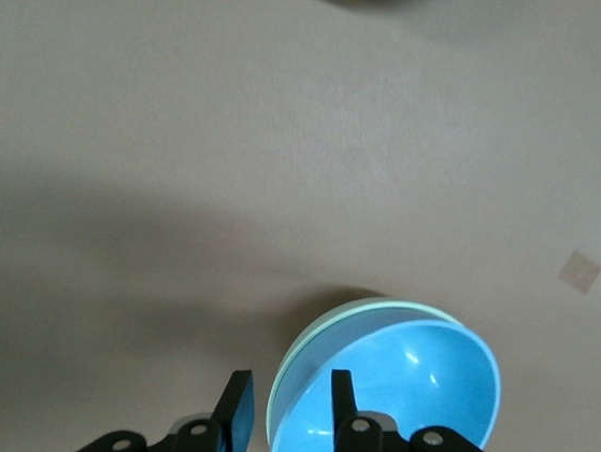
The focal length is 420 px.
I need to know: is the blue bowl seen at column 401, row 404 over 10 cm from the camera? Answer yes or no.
yes
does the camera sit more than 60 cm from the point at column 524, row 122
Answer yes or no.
no
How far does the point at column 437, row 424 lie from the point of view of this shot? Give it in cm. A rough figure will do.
24
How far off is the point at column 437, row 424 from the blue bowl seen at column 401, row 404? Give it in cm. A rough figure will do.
2
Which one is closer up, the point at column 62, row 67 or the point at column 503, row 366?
point at column 62, row 67
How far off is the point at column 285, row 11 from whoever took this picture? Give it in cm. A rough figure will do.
23
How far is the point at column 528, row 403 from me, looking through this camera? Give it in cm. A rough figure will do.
29
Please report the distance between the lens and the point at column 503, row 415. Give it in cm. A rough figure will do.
29
